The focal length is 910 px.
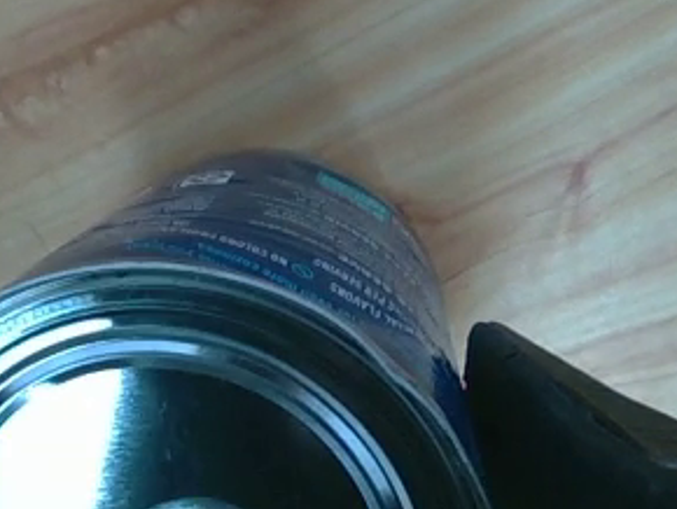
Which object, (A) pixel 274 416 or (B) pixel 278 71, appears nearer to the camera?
(A) pixel 274 416

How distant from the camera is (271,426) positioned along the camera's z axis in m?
0.110

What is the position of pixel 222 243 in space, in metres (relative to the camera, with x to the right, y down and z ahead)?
(-0.015, -0.001, 0.118)

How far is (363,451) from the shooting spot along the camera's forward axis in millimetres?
111

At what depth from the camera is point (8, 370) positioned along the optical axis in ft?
0.343

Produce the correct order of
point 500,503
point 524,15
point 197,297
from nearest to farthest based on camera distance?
point 197,297, point 500,503, point 524,15

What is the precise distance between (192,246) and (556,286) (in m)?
0.120

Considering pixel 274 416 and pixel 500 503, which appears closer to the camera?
pixel 274 416

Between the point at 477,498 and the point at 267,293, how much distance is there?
3.5 centimetres

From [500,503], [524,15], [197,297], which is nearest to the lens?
[197,297]

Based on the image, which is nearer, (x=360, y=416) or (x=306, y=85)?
(x=360, y=416)

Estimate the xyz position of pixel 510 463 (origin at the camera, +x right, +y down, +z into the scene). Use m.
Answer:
(0.023, 0.029, 0.130)

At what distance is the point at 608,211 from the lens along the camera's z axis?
8.28 inches

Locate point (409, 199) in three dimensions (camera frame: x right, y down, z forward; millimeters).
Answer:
(16, -13, 211)

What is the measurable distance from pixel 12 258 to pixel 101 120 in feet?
0.138

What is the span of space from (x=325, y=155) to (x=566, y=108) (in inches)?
2.11

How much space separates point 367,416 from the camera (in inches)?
4.34

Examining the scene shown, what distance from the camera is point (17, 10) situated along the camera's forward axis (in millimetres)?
204

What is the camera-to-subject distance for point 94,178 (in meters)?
0.212

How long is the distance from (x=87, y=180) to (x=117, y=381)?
11.6 cm

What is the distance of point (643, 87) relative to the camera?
204 mm

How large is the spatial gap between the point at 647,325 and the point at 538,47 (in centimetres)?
6.8

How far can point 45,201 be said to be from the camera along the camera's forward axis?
214 millimetres
